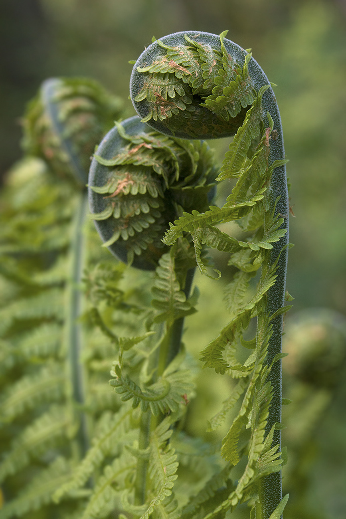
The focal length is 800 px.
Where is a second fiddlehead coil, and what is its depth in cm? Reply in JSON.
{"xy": [69, 124], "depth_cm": 34.4}
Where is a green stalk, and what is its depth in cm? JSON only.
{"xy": [76, 328], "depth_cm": 34.5}
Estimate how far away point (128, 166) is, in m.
0.23
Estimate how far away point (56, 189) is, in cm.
38.5
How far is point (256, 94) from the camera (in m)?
0.21
